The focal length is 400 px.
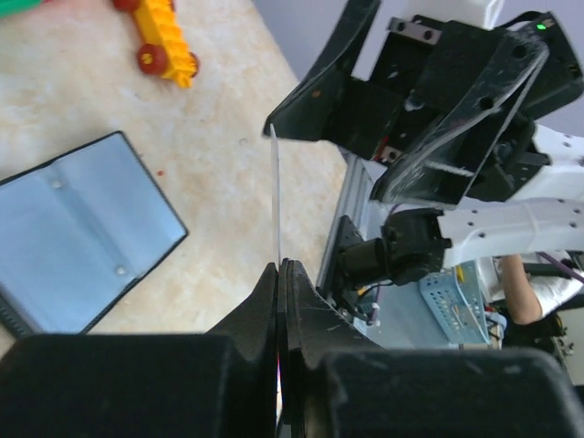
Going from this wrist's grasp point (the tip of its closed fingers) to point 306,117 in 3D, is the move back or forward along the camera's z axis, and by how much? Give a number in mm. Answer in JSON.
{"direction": "forward", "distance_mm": 106}

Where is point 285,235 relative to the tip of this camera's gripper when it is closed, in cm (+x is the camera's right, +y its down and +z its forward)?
(-0.6, 0.2, 34.3)

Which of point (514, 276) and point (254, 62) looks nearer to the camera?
point (254, 62)

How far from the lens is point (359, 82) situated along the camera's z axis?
0.903 ft

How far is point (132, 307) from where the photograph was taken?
28.2 cm

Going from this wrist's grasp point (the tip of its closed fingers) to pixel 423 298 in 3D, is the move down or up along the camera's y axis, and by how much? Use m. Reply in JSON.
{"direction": "down", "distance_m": 0.162}

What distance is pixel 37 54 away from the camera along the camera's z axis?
0.921ft

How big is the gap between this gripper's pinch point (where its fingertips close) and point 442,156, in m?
0.129

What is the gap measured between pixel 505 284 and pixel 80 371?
1585 mm

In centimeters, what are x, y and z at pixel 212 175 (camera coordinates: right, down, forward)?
(-8.3, -4.5, 40.8)

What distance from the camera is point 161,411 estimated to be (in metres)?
0.031

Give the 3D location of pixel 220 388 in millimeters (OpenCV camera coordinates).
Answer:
(-6, 14, 32)

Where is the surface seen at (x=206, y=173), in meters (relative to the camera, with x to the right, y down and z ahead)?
(-0.087, -0.046, 0.401)

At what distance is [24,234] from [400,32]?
0.267m

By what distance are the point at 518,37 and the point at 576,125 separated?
22.64 inches

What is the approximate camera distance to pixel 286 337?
8.4cm

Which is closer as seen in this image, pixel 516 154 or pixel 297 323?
pixel 297 323

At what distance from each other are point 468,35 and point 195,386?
266 millimetres

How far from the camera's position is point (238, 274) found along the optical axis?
394mm

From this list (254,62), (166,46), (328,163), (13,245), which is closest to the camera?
(13,245)

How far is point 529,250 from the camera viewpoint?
1.607 ft

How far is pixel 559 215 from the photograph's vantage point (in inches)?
18.45

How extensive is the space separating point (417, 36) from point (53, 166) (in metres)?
0.253

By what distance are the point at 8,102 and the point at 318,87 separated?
202 millimetres

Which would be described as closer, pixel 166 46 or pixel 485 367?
pixel 485 367

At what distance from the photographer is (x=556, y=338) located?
230.57 inches

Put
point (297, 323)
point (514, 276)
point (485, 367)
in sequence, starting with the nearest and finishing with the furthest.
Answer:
point (485, 367) → point (297, 323) → point (514, 276)
